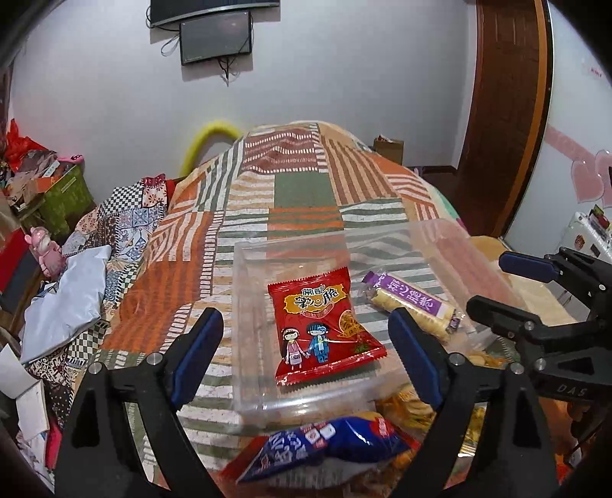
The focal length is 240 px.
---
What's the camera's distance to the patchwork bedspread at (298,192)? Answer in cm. 42.8 cm
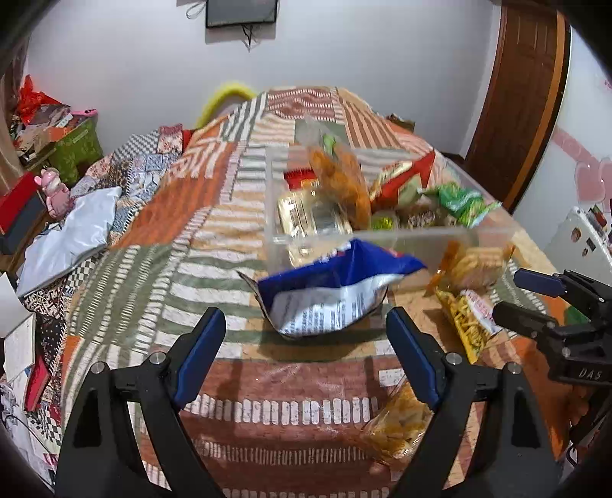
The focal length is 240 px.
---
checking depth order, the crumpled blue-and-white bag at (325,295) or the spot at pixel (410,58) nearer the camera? the crumpled blue-and-white bag at (325,295)
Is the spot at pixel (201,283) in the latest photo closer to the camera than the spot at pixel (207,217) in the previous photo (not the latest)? yes
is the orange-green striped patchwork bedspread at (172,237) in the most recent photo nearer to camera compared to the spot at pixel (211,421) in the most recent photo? no
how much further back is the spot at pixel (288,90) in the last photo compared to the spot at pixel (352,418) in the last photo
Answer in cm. 42.7 cm
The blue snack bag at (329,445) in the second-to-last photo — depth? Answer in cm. 9.2 cm
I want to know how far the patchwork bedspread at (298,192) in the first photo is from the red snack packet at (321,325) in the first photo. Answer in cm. 28.7 cm
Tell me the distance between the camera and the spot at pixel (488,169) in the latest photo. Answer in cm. 156.5 cm
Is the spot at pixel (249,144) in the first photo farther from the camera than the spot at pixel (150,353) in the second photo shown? yes
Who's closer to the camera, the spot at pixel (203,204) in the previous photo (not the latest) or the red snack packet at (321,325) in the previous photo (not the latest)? the red snack packet at (321,325) in the previous photo (not the latest)
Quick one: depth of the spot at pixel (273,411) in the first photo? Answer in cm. 11.1 cm
